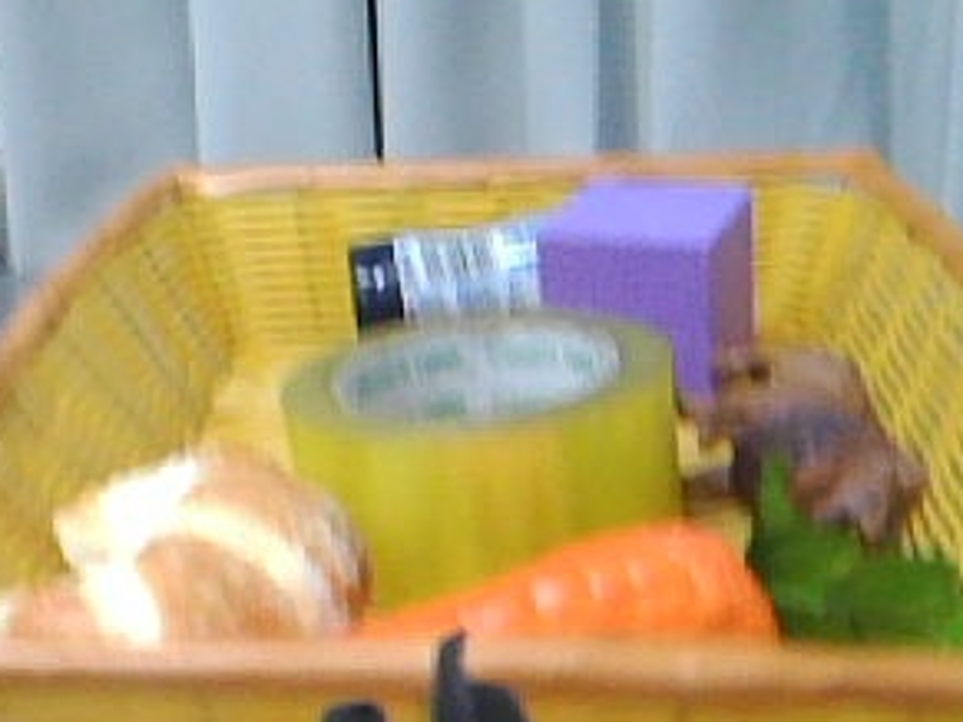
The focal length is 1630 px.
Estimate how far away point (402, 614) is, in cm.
35.8
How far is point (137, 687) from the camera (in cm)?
28.6
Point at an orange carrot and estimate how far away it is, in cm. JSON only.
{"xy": [673, 577], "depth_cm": 35.8}
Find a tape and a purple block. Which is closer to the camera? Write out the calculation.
Tape: at (474, 445), depth ≈ 40.6 cm
Purple block: at (650, 250), depth ≈ 53.7 cm
Comparison: 40.6 < 53.7
Closer: tape
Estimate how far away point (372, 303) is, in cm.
59.0
